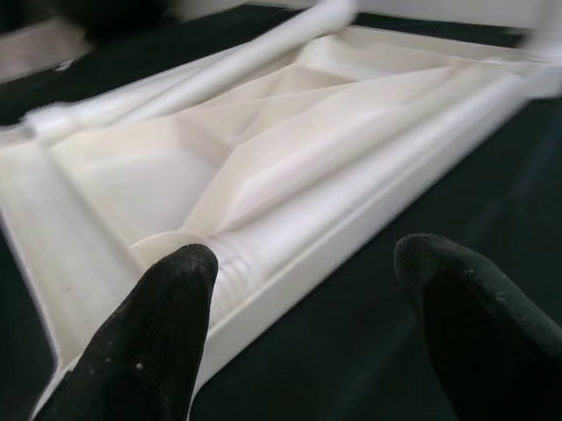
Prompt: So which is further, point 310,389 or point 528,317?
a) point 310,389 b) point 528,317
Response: a)

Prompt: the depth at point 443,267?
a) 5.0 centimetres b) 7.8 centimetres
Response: b)

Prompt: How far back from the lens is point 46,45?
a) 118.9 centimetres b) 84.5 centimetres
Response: b)

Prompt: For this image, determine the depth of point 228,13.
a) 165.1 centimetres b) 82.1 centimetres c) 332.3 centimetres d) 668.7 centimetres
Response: b)

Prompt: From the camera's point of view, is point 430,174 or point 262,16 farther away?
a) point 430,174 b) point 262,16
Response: b)

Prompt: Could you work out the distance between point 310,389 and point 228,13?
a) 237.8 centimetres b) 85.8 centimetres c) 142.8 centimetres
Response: b)

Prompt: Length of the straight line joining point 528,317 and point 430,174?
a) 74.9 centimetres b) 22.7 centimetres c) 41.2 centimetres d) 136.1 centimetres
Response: b)

